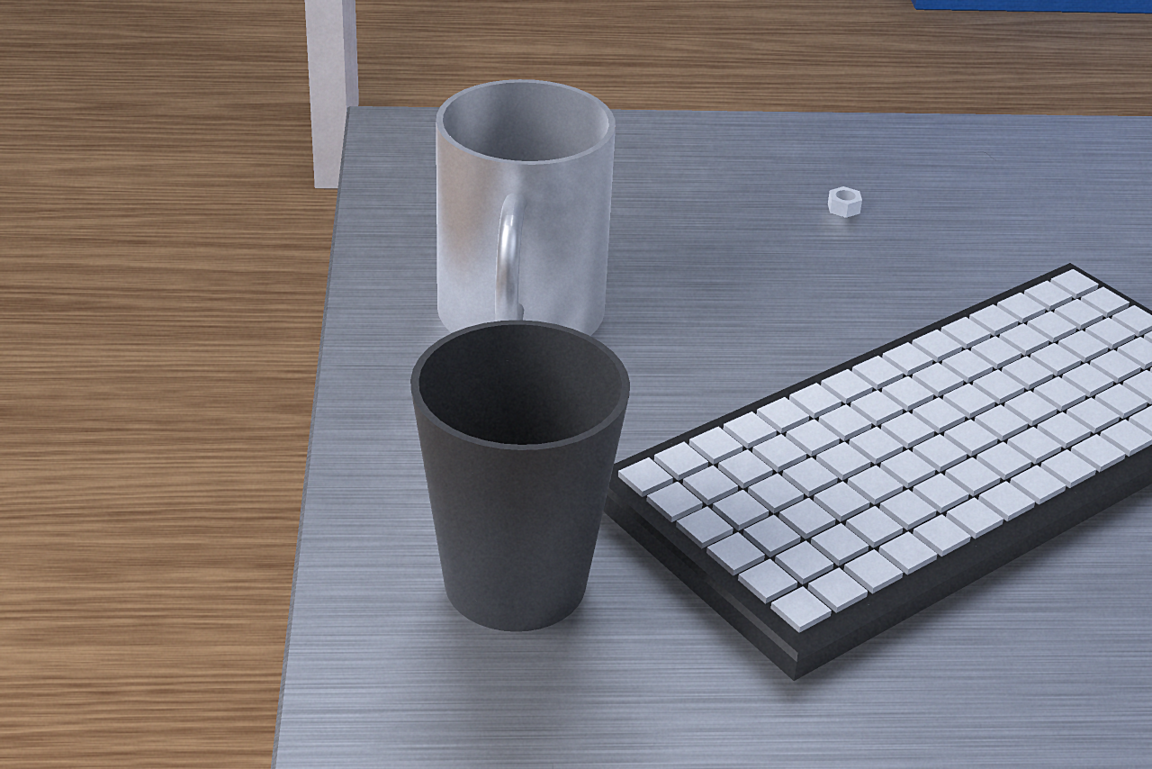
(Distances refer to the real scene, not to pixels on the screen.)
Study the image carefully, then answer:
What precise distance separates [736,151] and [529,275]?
0.23m

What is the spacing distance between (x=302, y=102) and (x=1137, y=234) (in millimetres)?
1620

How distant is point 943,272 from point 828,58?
1.71 metres

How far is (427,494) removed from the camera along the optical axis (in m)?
0.75

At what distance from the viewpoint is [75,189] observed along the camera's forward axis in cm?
218.7

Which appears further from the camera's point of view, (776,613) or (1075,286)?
(1075,286)

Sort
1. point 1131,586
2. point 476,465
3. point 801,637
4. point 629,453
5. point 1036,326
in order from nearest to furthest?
point 476,465 < point 801,637 < point 1131,586 < point 629,453 < point 1036,326

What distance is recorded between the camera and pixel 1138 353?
82.4 centimetres

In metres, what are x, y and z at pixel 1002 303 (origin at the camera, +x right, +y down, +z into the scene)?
(0.203, -0.039, 0.854)

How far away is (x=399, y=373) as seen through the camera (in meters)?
0.82

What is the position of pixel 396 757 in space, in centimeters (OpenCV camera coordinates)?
(-6.3, 13.1, 63.3)

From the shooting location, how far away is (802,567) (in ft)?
2.29

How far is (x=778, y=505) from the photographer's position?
72.6 centimetres

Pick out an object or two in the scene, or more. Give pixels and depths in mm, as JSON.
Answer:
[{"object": "keyboard", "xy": [903, 468], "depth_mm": 749}, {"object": "nut", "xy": [844, 202], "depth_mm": 941}]

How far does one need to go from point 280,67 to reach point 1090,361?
182.2 centimetres

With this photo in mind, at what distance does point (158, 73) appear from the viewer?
2443mm

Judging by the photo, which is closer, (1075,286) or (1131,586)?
(1131,586)

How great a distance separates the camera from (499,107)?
33.11 inches
